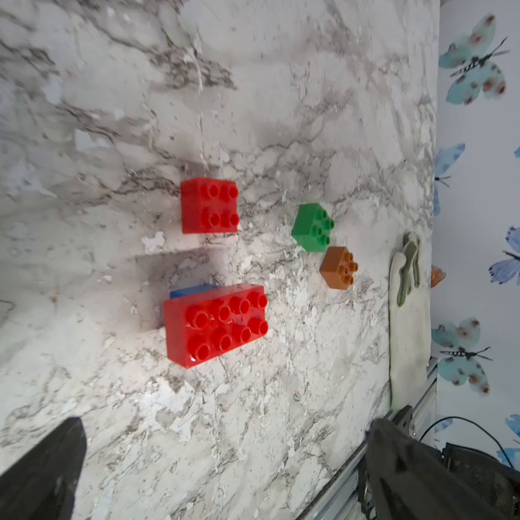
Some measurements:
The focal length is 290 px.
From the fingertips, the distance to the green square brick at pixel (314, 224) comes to 8.1 inches.
